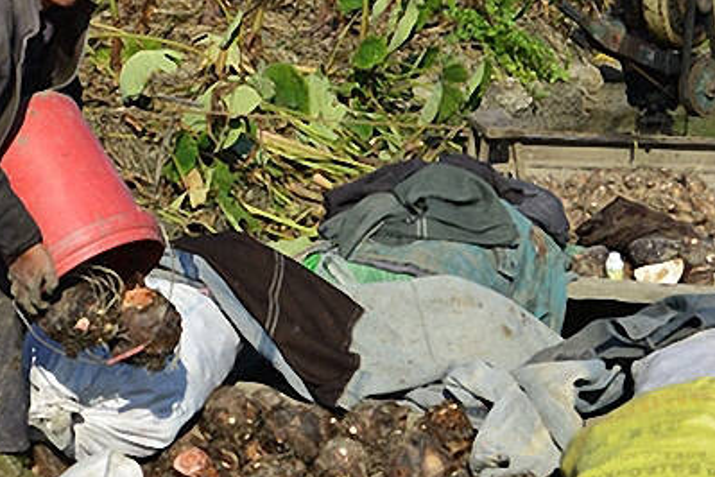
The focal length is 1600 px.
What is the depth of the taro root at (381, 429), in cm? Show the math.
Edge pixels: (340, 421), (420, 423)
Physical span ≈ 22.6 cm
Span in pixels = √((420 − 340)² + (423 − 421)²) = 80 px
Distance from the camera = focal length × physical span / span in pixels = 1600 × 22.6 / 80 = 452.0 cm
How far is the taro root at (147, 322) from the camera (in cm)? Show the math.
Edge pixels: (147, 286), (147, 368)
Physical span ≈ 20.6 cm
Span in pixels = 368 − 286 = 82 px
Distance from the camera = focal length × physical span / span in pixels = 1600 × 20.6 / 82 = 402.0 cm
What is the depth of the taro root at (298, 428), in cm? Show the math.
Edge pixels: (267, 413), (323, 445)
Physical span ≈ 18.3 cm
Span in pixels = √((323 − 267)² + (445 − 413)²) = 64 px
Distance from the camera = focal length × physical span / span in pixels = 1600 × 18.3 / 64 = 457.5 cm
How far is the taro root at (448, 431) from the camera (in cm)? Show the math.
Edge pixels: (426, 411), (466, 453)
Physical span ≈ 16.4 cm
Span in pixels = √((466 − 426)² + (453 − 411)²) = 58 px
Distance from the camera = focal length × physical span / span in pixels = 1600 × 16.4 / 58 = 452.4 cm
